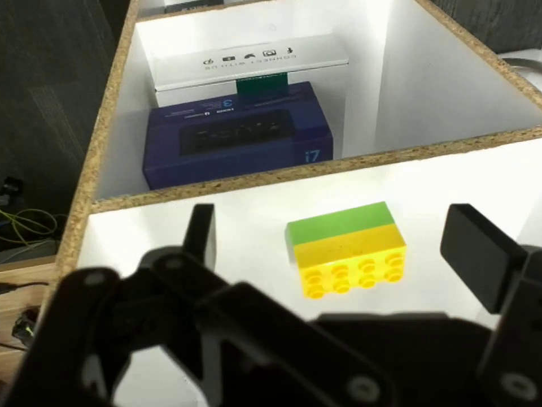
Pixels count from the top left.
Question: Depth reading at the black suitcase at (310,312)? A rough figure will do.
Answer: This photo doesn't show any black suitcase.

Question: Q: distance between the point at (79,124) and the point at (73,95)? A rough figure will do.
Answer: Close to 0.11 m.

